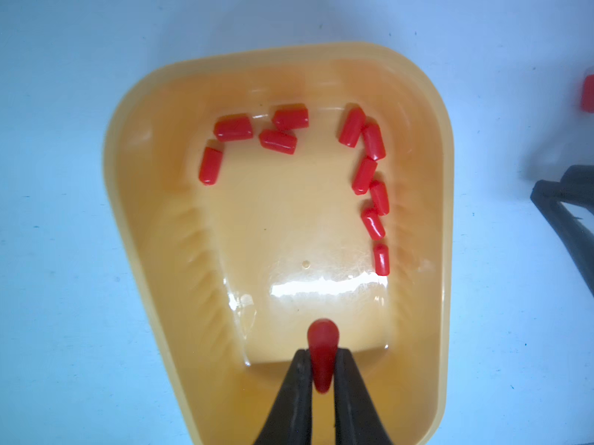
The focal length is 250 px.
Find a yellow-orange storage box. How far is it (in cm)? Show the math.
Pixel: (153, 239)
Edge pixels: (124, 244), (451, 244)
Size in pixels = 451 − 124 = 327 px
Physical size ≈ 16.6 cm
Depth = focal length × physical size / size in pixels = 250 × 16.6 / 327 = 12.7 cm
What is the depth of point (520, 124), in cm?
18.0
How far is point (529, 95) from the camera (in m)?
0.175
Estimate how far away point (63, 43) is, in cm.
15.3
